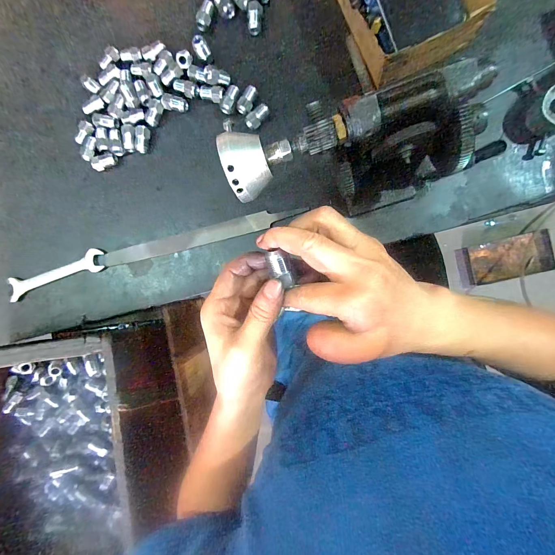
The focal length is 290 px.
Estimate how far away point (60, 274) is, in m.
0.436
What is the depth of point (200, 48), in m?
0.376
